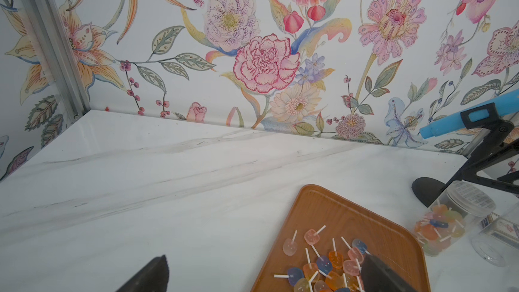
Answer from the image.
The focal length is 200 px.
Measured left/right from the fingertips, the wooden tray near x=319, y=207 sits 10.1cm to the right.
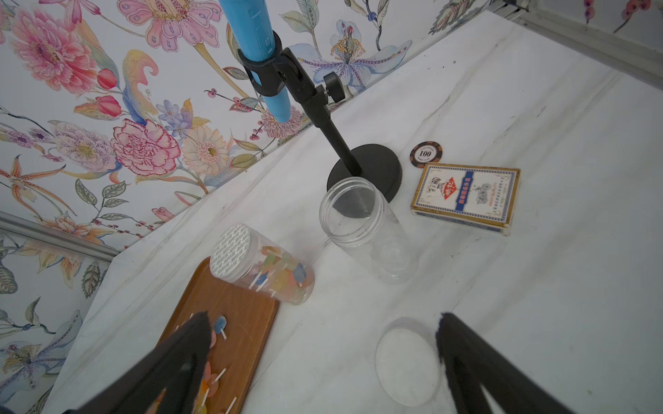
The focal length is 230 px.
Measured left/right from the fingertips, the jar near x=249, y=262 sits 7.2cm to the left.
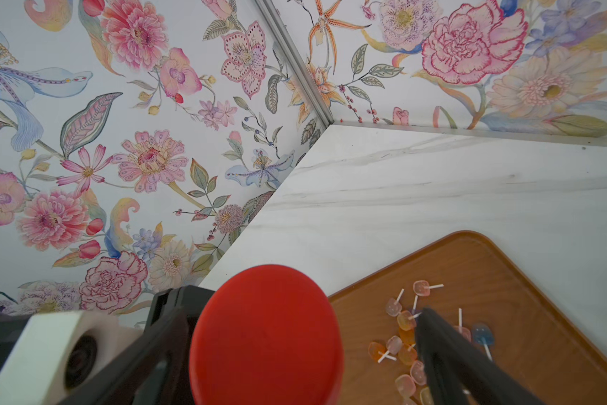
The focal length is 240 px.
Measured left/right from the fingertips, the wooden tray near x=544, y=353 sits 25.9cm to the right.
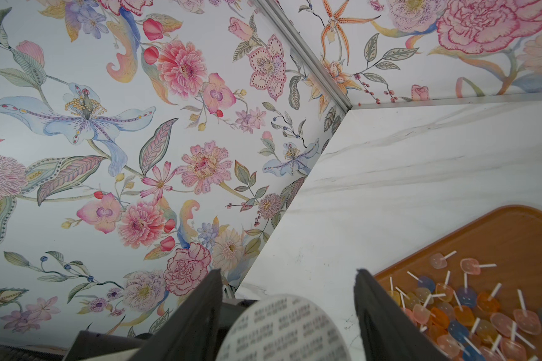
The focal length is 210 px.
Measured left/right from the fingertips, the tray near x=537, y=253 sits 32.1cm to the right.
